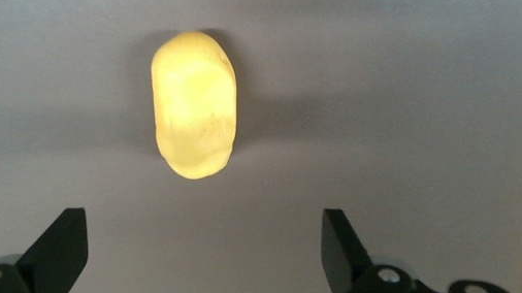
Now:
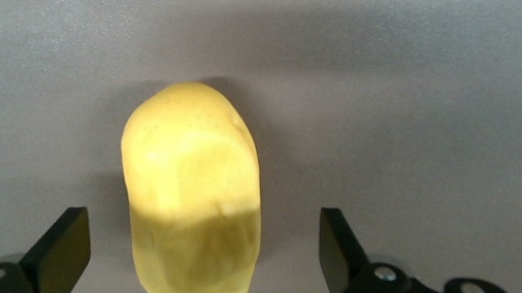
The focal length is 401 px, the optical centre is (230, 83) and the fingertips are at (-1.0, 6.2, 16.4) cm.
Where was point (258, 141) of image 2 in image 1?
[238, 71]
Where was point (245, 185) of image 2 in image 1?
[226, 96]
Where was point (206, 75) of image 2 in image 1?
[204, 26]
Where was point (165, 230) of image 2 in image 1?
[179, 123]
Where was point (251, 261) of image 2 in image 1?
[229, 142]
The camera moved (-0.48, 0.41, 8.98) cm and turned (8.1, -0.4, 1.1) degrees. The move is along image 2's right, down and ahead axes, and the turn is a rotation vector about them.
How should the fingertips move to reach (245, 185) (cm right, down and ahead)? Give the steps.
In image 1: (226, 96)
Lens distortion: small
With the camera's turn undone = (226, 96) rotated by (-8.1, 0.4, -1.1) degrees = (230, 153)
Disparity in y = 153 - 185 = -32 px
Pixels from centre = 153 - 83 = 70 px
Depth = (focal length × move down - pixels from centre × move ahead) / disparity = (401 × 0.41 - 70 × 8.98) / (-32) = (164.41 - 628.6) / (-32) = -464.19 / (-32) = 14.5 cm
Right of the camera = (x - centre x) × depth / focal length = (245 - 230) × 14.5 / 401 = 0.5 cm
Down from the camera = (y - centre y) × depth / focal length = (185 - 83) × 14.5 / 401 = 3.7 cm
Offset = (right, down, depth) - fingertips = (0.5, 3.7, 14.5) - (-1.0, 6.2, 16.4) = (1.5, -2.5, -1.9) cm
If I closed now, would that point be between the fingertips? no
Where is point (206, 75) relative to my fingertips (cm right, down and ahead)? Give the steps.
In image 1: (204, 26)
Lens distortion: small, but the parallax is too slight for a reliable depth
Depth ≈ 18.0 cm
Right of the camera = (x - centre x) × depth / focal length = (206 - 230) × 18.0 / 401 = -1.1 cm
Down from the camera = (y - centre y) × depth / focal length = (75 - 83) × 18.0 / 401 = -0.4 cm
Offset = (right, down, depth) - fingertips = (-1.1, -0.4, 18.0) - (-1.0, 6.2, 16.4) = (-0.1, -6.6, 1.6) cm
If I closed now, would that point be between the fingertips? no
